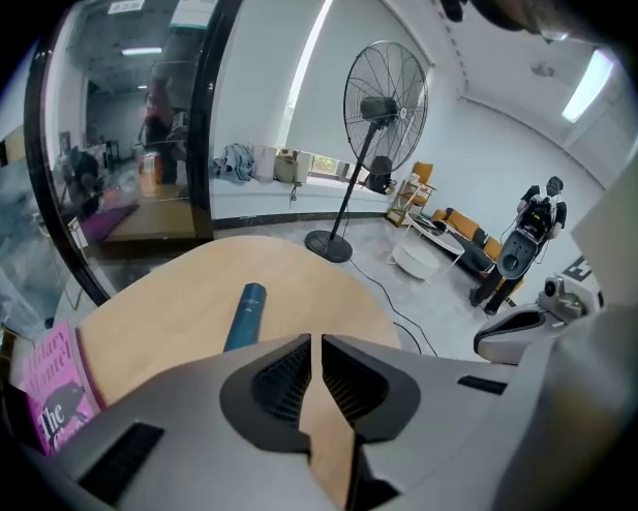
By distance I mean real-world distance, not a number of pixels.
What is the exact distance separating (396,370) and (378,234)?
6.434ft

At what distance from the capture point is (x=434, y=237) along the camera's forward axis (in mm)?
984

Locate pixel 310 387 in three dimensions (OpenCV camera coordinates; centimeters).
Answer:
(-1.2, 18.5, 17.9)

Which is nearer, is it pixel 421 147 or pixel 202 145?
pixel 202 145

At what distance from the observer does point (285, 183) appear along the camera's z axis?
1.157 meters

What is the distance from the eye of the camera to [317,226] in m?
1.569

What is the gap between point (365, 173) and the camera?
1947 millimetres

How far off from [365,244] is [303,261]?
127.8 cm

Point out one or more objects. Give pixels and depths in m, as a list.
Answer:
- blue tube (244, 316): 0.210 m

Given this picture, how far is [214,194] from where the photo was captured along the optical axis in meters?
0.909

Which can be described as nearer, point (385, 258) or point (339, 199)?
point (385, 258)

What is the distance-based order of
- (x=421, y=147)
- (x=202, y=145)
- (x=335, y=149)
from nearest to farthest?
(x=202, y=145), (x=335, y=149), (x=421, y=147)

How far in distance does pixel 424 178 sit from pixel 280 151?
7.789 ft

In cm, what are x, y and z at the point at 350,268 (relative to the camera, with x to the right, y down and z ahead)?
(23.7, 9.9, 117.7)

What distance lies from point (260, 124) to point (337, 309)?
1377mm

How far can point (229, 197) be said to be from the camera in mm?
978

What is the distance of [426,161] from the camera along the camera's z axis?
83.61 inches

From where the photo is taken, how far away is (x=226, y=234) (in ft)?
3.546
